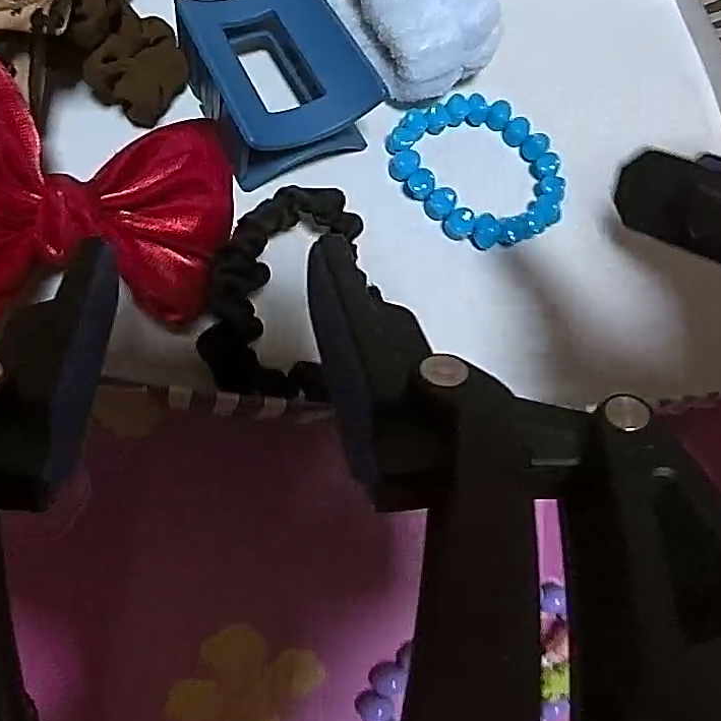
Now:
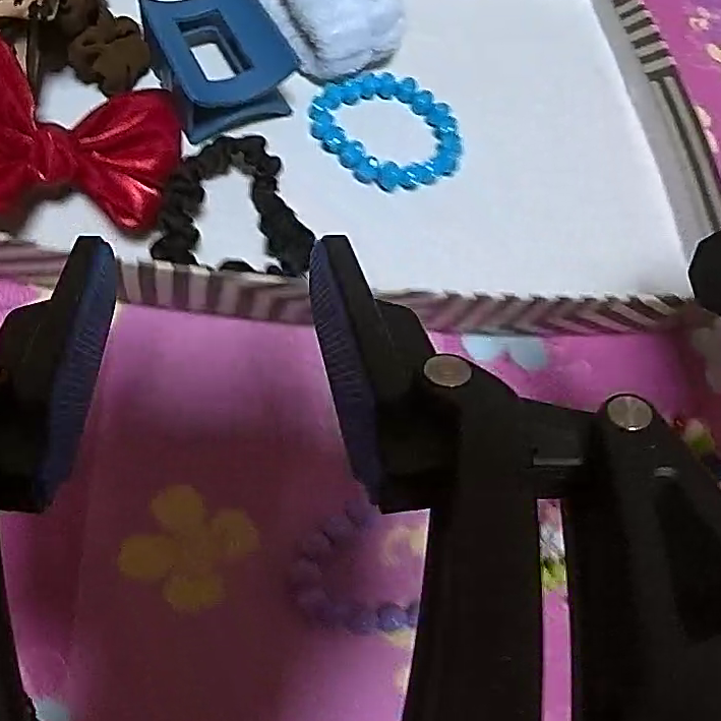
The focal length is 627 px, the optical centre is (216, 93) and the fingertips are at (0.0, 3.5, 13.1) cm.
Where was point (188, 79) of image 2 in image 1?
[242, 111]
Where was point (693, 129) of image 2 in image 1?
out of view
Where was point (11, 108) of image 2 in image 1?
[9, 155]
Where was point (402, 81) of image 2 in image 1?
[494, 105]
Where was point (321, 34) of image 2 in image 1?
[406, 48]
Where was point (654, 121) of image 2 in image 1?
out of view
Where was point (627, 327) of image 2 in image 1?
out of view
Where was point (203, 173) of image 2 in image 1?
[264, 239]
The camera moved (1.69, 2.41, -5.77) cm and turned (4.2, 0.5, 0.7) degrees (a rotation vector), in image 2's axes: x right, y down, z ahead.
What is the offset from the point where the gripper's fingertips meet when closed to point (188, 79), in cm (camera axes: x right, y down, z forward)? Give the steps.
Match in image 1: (242, 111)
Lens distortion: small
With the camera's turn undone = (242, 111) rotated by (-4.2, -0.5, -0.7) degrees = (237, 157)
Parallax in y = 157 - 79 = 78 px
Pixels from centre = 157 - 93 = 64 px
Depth = (focal length · move down - pixels from centre · move ahead) / parallax = (627 · 2.41 - 64 · (-5.77)) / 78 = (1511.07 - (-369.28)) / 78 = 1880.35 / 78 = 24.1 cm
Right of the camera = (x - centre x) · depth / focal length = (188 - 216) · 24.1 / 627 = -1.1 cm
Down from the camera = (y - centre y) · depth / focal length = (79 - 93) · 24.1 / 627 = -0.5 cm
From the fingertips = (right, down, depth) - fingertips = (-1.1, -0.5, 24.1) - (0.0, 3.5, 13.1) = (-1.1, -4.0, 11.0) cm
Is that point where the fingertips would close? no
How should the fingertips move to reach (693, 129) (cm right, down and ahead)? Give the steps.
Match in image 1: out of view, so can't triangulate
Depth by eye ≈ 23.2 cm
Right of the camera ≈ 22.4 cm
Down from the camera ≈ 1.7 cm
From the fingertips = (right, down, depth) - fingertips = (22.4, 1.7, 23.2) - (0.0, 3.5, 13.1) = (22.4, -1.8, 10.1) cm
Is that point where the fingertips would close? no
